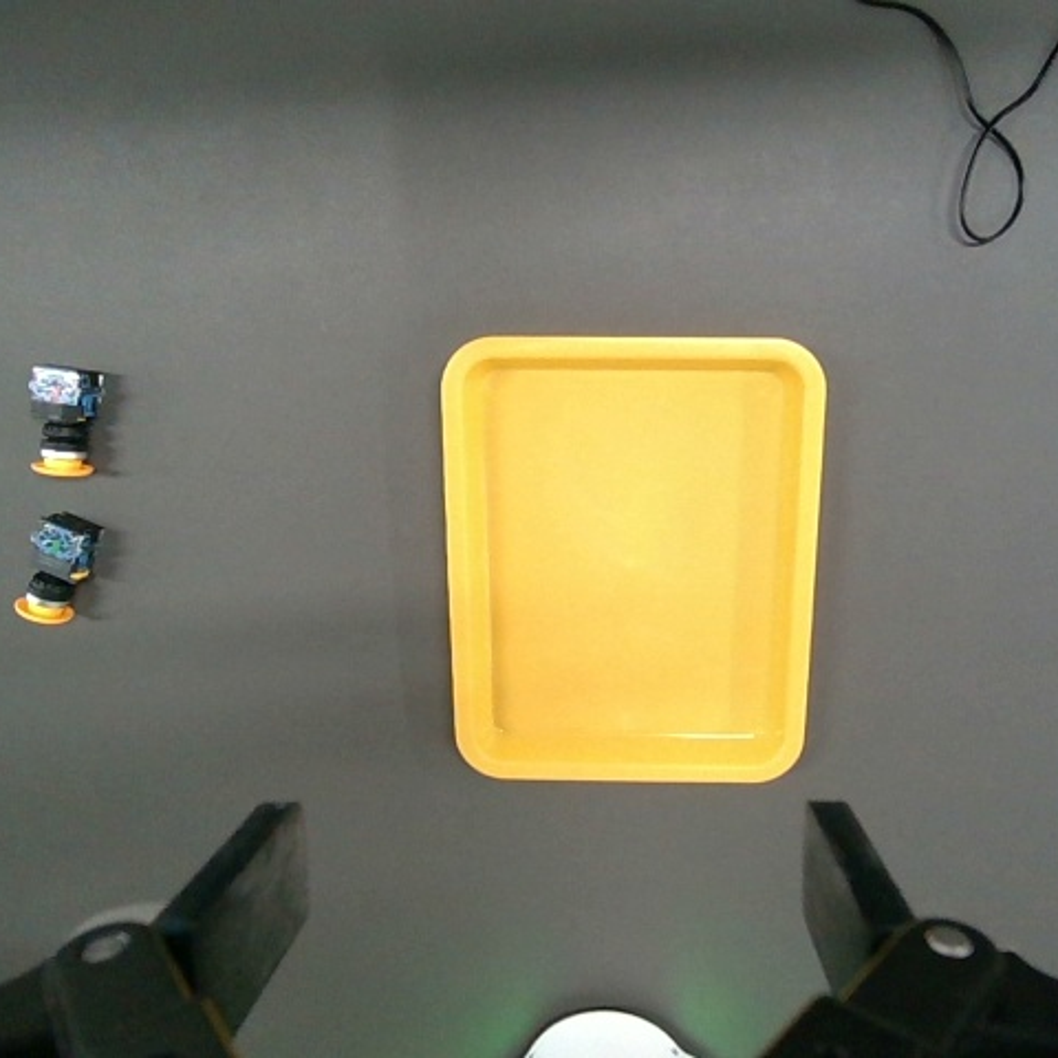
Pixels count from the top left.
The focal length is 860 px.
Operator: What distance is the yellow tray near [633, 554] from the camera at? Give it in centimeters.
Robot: 64.3 cm
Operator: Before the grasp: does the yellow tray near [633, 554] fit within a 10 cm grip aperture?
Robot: no
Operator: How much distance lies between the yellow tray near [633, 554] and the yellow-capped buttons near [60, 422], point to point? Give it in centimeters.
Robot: 42.8 cm
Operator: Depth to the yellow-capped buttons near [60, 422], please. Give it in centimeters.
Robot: 61.2 cm
